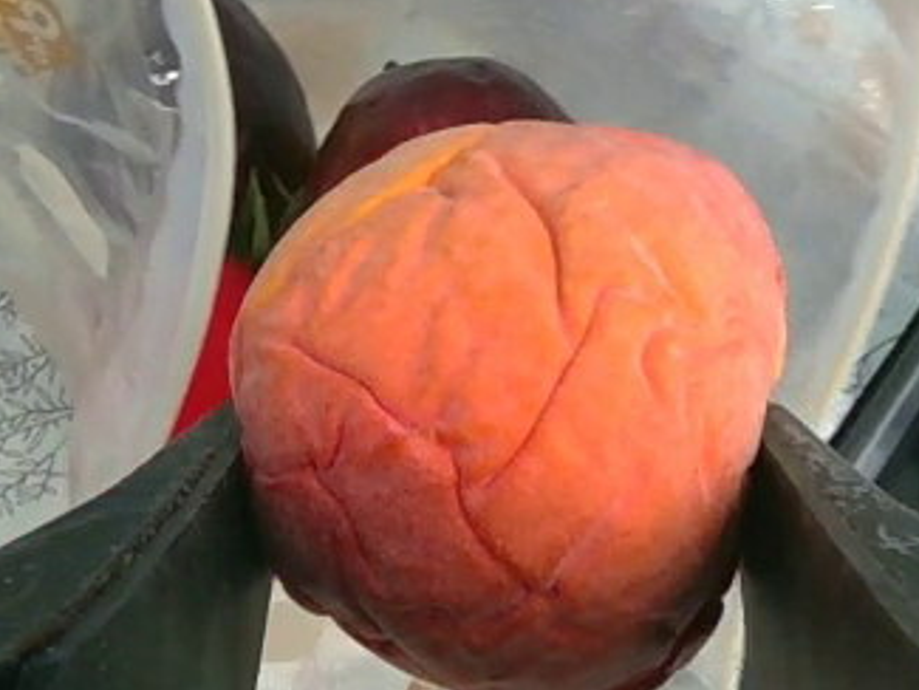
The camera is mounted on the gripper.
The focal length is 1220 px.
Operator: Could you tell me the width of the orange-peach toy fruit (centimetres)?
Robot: approximately 5.2cm
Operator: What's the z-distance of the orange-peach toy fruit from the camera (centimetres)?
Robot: approximately 11.0cm
